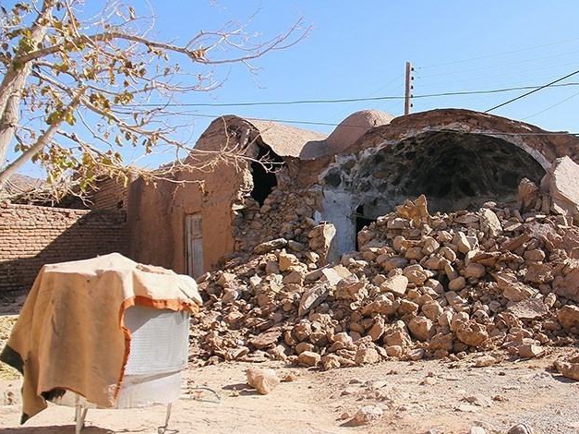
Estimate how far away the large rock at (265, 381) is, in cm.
552.3
